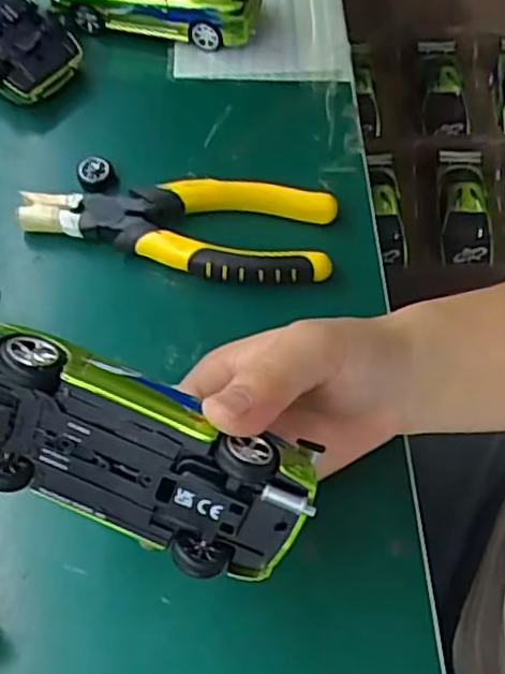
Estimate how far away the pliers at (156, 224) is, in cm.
36.9
